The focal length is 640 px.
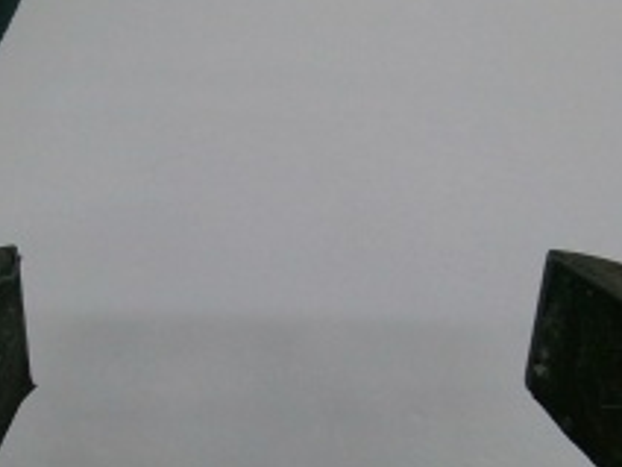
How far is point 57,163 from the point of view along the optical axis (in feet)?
0.707

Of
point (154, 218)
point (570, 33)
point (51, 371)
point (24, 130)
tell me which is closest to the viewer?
point (51, 371)

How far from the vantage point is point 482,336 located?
0.178m

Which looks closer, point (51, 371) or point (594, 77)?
point (51, 371)

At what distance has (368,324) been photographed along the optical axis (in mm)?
177

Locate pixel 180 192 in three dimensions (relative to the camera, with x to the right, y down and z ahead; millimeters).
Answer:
(-44, -14, 210)

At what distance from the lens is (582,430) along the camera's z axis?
95 mm

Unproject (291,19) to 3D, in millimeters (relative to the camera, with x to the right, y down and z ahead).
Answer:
(-10, -100, 306)

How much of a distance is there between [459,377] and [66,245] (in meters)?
0.119

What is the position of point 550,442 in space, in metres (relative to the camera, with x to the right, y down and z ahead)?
(0.056, 0.049, 0.157)

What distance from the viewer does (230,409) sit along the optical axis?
15.3 cm

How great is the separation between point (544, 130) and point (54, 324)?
188mm

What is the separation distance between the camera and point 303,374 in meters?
0.163

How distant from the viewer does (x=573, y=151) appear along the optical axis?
24.5 centimetres

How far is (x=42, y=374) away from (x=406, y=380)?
3.67 inches

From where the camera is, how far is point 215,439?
14.7 cm

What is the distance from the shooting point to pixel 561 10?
12.94 inches

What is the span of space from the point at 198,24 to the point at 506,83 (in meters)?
0.136

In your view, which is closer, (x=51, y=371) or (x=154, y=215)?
(x=51, y=371)

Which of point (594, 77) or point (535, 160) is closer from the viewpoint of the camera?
point (535, 160)

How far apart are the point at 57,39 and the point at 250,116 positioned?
105 mm

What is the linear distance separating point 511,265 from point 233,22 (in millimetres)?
175

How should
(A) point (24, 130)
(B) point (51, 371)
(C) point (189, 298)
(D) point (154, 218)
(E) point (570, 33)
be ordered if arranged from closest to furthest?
(B) point (51, 371) < (C) point (189, 298) < (D) point (154, 218) < (A) point (24, 130) < (E) point (570, 33)
